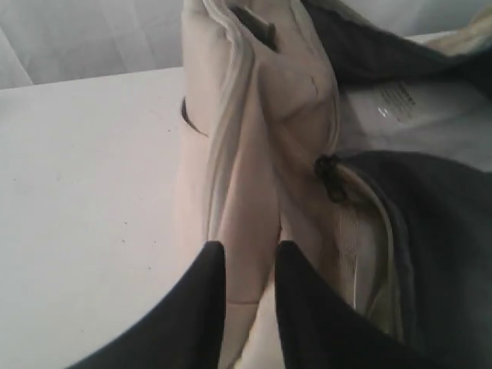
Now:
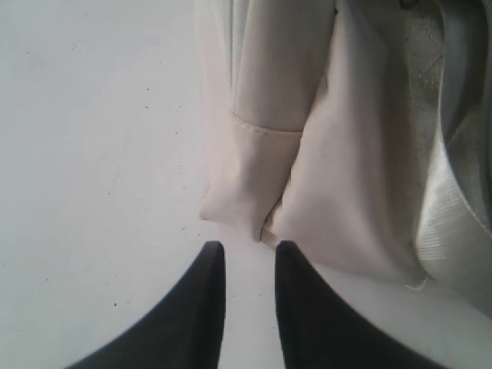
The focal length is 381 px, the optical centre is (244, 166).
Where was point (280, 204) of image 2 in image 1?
[240, 358]
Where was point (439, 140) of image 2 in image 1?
hidden
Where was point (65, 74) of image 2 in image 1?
[48, 202]
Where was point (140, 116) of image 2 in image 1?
[117, 249]
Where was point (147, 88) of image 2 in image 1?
[125, 221]
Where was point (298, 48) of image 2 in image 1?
[255, 247]
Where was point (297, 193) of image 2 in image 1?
[254, 353]
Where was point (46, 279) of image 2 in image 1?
out of view
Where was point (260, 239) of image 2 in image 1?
out of view
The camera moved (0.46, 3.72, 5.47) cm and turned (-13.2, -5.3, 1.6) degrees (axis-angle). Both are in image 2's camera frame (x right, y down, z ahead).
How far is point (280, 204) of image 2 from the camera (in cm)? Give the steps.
Same point in image 1: (240, 358)
Lens distortion: small
Corrected for the turn = (240, 358) rotated by (13.2, 5.3, -1.6) degrees = (278, 258)
Parallax in y = 258 − 204 = 54 px
Pixels from centre = 258 − 166 = 92 px
Depth = (focal length × move down − pixels from centre × move ahead) ÷ parallax = (381 × 3.72 − 92 × 5.47) ÷ 54 = (1417.32 − 503.24) ÷ 54 = 914.08 ÷ 54 = 16.9 cm
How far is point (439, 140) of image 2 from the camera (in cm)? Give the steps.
Same point in image 1: hidden, so can't triangulate
Depth ≈ 12.6 cm
